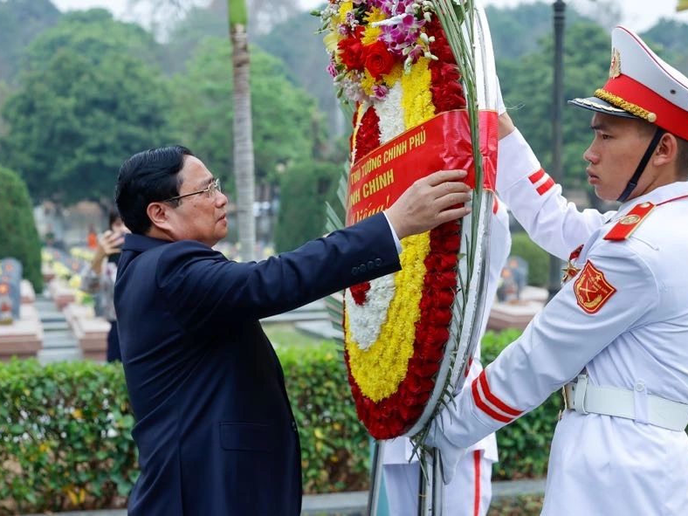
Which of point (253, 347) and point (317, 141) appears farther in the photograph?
point (317, 141)

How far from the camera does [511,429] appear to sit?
517 cm

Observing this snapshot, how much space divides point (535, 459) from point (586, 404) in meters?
3.05

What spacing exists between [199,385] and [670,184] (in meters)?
1.31

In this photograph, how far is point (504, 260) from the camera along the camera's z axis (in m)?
3.14

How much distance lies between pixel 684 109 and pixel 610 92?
0.20 m

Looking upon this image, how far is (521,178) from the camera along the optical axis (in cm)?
287

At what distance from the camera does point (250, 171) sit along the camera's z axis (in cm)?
970

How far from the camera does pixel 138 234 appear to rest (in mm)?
2472

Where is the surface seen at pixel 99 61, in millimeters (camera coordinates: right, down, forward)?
(-12458, -9993, 46661)

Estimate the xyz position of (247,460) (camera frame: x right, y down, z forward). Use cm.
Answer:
(-25, 51, 233)

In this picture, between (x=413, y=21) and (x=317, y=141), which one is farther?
(x=317, y=141)

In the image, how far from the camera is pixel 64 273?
55.9 ft

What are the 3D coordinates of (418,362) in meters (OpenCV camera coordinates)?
(0.19, 0.27, 2.35)

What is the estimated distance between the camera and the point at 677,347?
228 cm

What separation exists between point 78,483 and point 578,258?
3.35 metres

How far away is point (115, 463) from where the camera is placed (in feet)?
16.0

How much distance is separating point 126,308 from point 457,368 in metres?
0.87

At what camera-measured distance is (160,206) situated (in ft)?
7.88

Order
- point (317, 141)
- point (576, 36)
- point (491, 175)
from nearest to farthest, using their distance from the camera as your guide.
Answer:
point (491, 175)
point (576, 36)
point (317, 141)

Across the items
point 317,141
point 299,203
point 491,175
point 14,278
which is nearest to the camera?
point 491,175

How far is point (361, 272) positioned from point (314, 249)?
124mm
